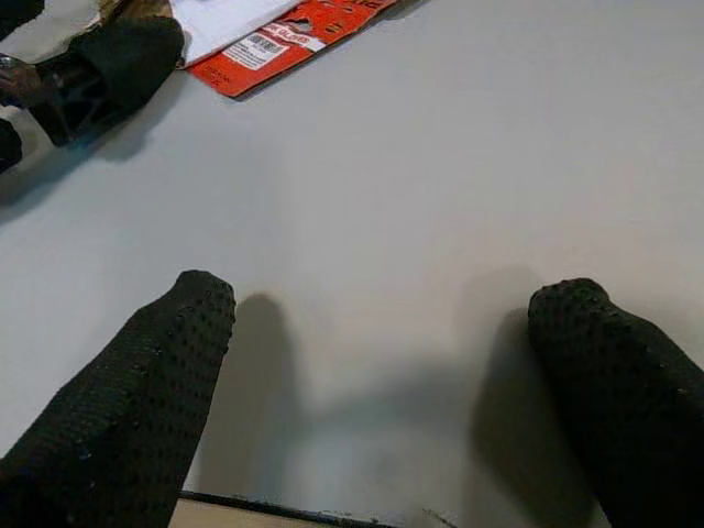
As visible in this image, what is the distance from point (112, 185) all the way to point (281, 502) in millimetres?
121

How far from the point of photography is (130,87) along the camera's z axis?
17.8 centimetres

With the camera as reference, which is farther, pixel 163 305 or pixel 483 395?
pixel 483 395

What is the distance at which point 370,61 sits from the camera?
0.573 ft

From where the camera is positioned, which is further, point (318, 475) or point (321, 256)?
point (321, 256)

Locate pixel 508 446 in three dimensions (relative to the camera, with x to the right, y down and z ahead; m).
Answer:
(0.032, 0.038, 0.091)

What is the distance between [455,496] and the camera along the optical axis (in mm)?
86

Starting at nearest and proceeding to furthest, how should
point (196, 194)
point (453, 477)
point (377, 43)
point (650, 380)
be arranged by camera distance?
1. point (650, 380)
2. point (453, 477)
3. point (196, 194)
4. point (377, 43)

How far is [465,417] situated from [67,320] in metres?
0.11

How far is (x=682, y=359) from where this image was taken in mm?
66

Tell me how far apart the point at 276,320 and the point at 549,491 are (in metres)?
0.07

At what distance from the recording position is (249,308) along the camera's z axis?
0.376 feet

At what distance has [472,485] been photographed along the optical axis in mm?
87

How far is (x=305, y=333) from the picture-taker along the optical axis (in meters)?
0.11

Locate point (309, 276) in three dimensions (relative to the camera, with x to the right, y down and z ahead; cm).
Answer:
(-1.1, 0.5, 11.8)

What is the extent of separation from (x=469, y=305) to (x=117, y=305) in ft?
0.31

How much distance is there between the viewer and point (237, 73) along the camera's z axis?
0.18 metres

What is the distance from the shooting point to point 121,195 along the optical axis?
151 mm

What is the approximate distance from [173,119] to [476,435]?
154 mm

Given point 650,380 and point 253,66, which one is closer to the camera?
point 650,380

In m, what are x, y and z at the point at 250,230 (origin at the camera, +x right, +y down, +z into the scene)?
(-0.030, -0.008, 0.131)

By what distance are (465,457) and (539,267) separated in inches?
1.95

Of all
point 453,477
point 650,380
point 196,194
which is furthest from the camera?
point 196,194
